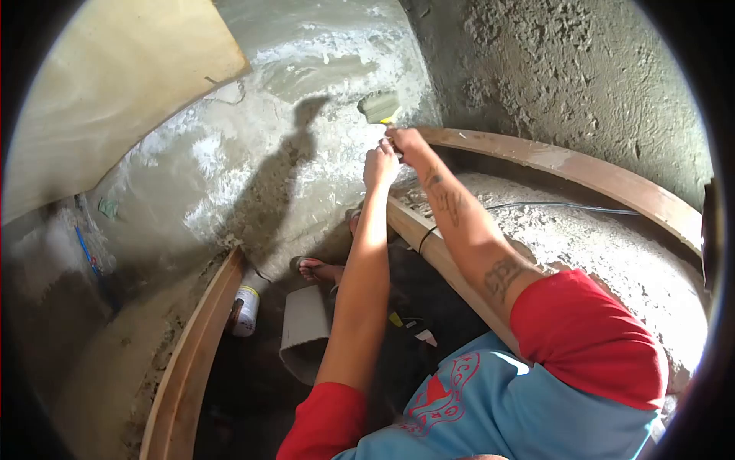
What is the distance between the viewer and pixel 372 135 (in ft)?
3.142

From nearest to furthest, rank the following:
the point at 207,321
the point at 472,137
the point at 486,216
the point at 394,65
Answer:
1. the point at 486,216
2. the point at 207,321
3. the point at 472,137
4. the point at 394,65

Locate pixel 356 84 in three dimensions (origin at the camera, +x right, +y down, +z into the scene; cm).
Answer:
(-1.4, -65.4, 85.7)

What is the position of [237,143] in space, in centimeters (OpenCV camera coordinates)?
(-52.3, -40.1, 85.2)

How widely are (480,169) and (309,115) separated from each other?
2.396ft

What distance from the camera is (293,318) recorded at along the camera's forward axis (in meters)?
0.926

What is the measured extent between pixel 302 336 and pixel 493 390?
76.3cm

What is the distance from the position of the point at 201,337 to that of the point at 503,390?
2.183 feet

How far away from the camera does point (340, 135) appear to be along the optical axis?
3.070 ft

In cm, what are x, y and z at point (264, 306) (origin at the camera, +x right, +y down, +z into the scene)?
(-49.3, 35.9, 112.1)

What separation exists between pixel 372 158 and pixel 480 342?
44.9 centimetres

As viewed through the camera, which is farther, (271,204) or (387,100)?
(271,204)

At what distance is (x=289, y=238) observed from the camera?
102.3 cm

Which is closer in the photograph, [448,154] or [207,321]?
[207,321]

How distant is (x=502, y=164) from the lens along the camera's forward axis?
0.706 m

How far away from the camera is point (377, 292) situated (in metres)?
0.348

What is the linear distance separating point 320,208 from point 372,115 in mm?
565

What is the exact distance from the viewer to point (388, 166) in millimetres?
435

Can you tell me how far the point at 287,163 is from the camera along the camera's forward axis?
0.930m

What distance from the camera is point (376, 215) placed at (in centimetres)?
40.6

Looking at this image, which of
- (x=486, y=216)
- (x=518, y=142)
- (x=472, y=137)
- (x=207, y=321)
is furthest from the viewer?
(x=472, y=137)

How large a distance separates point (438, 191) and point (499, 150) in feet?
1.111

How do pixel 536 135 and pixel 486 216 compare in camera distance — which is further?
pixel 536 135
